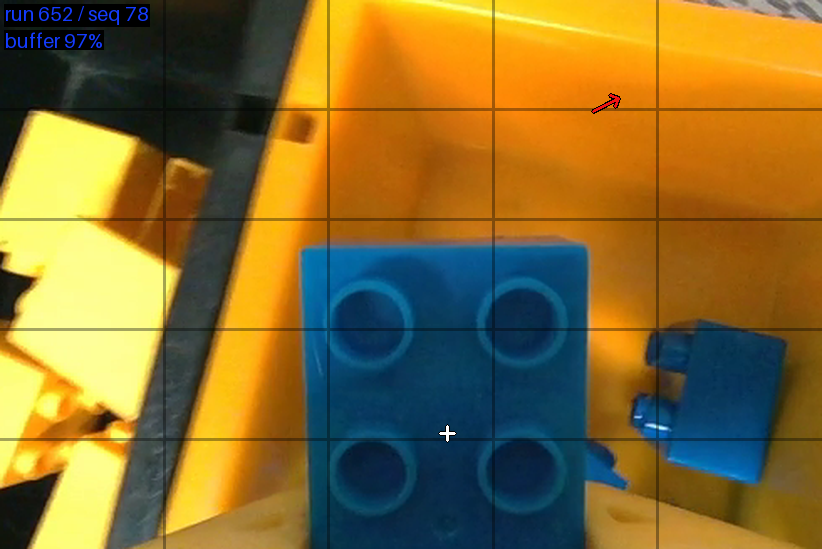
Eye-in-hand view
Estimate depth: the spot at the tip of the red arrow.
Around 125 mm

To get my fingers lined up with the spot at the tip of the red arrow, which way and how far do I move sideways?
Right by 34 mm

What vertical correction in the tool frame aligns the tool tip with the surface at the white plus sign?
Up by 25 mm

